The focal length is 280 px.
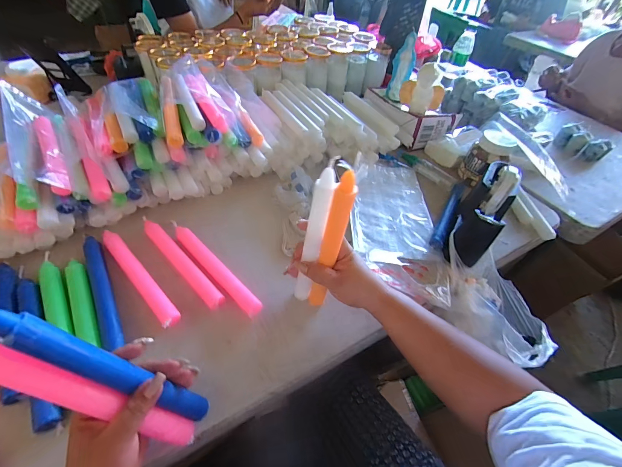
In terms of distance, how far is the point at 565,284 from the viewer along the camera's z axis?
114.9 centimetres

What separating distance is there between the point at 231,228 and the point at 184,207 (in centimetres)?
10.5

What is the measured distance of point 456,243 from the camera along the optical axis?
46.2 centimetres

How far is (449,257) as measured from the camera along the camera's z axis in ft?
1.540

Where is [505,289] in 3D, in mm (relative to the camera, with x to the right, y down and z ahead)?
(326, 94, 478)

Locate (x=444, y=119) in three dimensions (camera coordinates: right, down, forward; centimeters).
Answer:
(32.4, -27.7, 69.0)

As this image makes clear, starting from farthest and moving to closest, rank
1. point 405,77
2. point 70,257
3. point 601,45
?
point 601,45 > point 405,77 > point 70,257

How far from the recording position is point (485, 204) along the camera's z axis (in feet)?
1.538

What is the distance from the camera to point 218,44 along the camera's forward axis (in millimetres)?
756

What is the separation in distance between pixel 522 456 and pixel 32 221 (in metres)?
0.610

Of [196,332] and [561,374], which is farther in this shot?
[561,374]

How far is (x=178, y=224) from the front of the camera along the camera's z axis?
480mm

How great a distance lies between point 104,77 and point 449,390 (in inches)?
46.66

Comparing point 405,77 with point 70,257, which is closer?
point 70,257

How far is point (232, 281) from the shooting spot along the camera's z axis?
410 millimetres

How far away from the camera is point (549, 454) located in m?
0.225

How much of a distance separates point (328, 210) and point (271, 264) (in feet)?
0.573

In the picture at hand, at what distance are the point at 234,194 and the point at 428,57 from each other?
1.057 metres

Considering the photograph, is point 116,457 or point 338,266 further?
point 338,266

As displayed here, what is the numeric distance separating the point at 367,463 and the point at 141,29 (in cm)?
124.8

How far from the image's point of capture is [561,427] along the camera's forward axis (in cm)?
24.5

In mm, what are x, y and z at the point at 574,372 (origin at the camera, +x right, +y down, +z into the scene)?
(1040, 547, 1124)

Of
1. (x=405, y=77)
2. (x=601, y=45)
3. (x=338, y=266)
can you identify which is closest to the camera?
(x=338, y=266)
